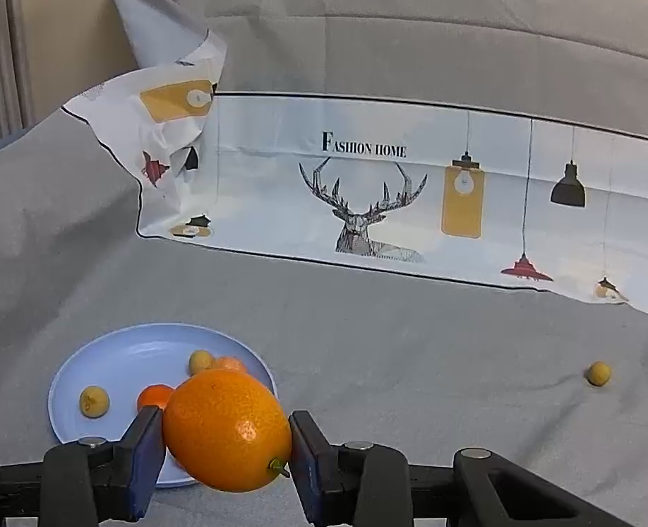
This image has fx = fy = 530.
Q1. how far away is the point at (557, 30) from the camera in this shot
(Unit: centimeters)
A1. I'd say 67.6 cm.

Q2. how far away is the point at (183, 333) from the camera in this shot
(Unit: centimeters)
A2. I'd say 50.0 cm.

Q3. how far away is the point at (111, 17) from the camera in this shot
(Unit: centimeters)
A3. I'd say 93.5 cm.

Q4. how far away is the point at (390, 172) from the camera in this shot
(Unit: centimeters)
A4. I'd say 77.8 cm.

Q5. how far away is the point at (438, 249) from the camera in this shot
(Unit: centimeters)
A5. I'd say 73.8 cm.

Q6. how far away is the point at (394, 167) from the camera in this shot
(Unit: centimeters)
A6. I'd say 77.6 cm.

